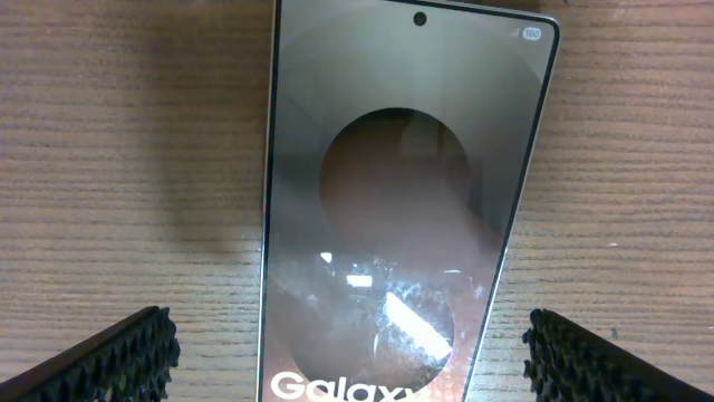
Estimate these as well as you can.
How far away does the spot at (195, 216) sit from the point where this was shot?
11.8 centimeters or so.
Need depth of the spot at (68, 307) from the camera.
Maybe 12.5 centimeters.
Say which is nearer to the lens: the spot at (598, 319) or the spot at (529, 141).
The spot at (529, 141).
